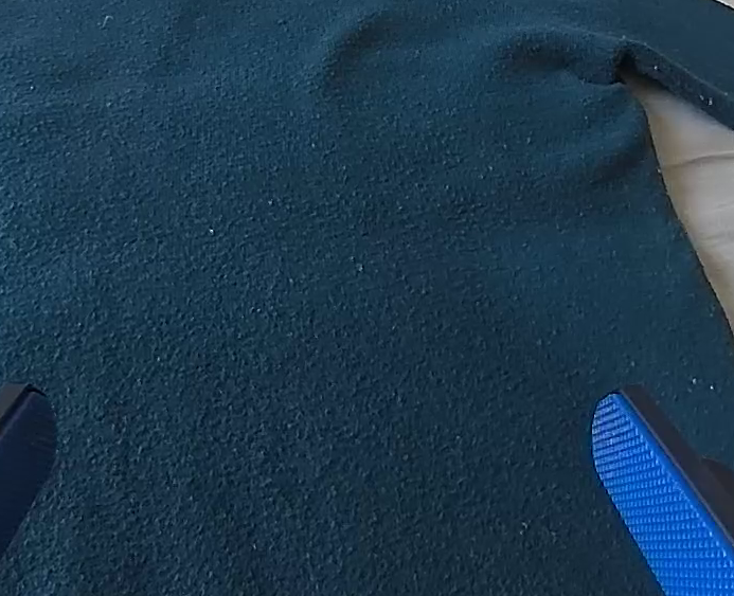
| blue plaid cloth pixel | Not in frame |
| dark green long-sleeved sweater position in the image | (214,179) |
